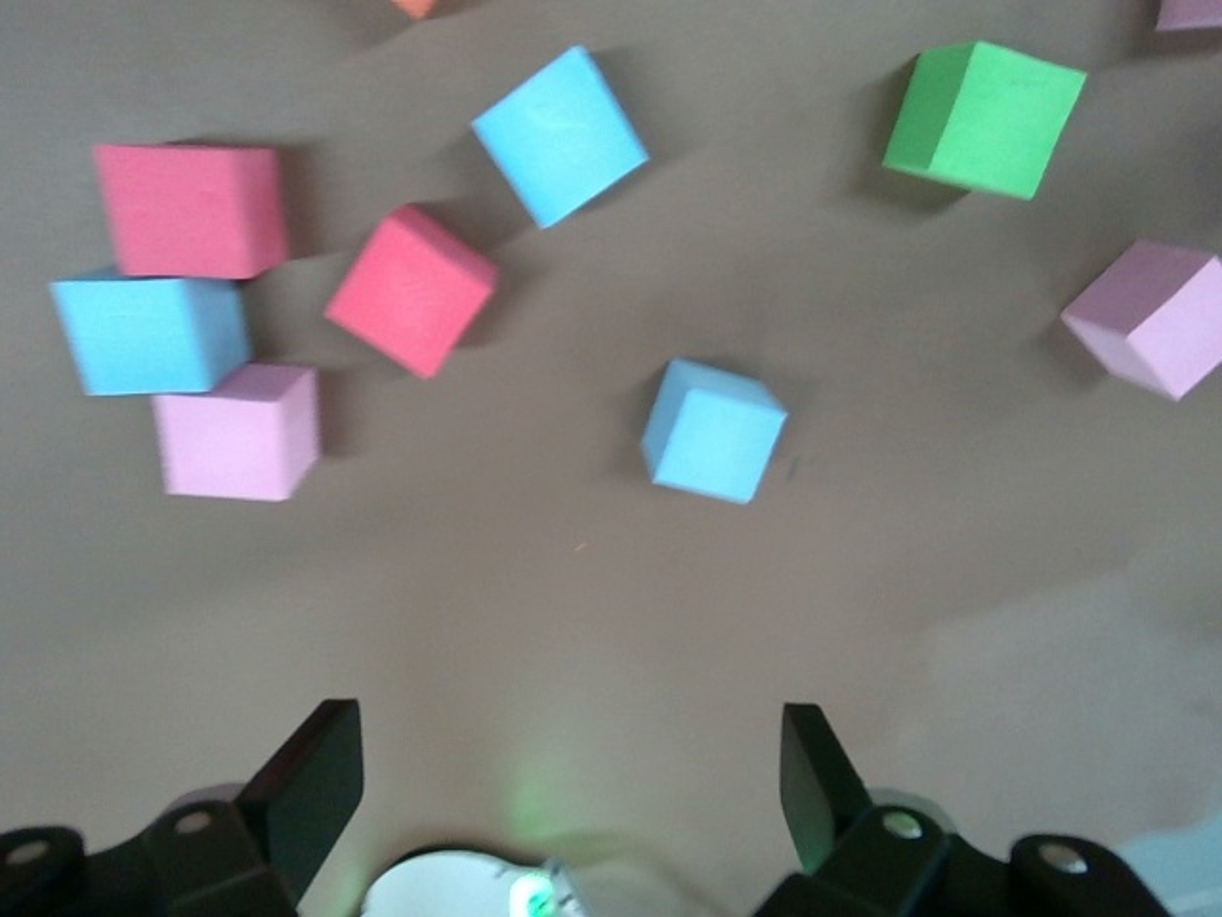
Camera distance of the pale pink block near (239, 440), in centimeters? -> 40.2 cm
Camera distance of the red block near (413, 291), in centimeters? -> 37.6 cm
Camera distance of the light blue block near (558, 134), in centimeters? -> 35.0 cm
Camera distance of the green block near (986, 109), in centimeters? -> 36.1 cm
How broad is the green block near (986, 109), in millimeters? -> 82 mm
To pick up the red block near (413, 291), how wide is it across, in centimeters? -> 6.1 cm
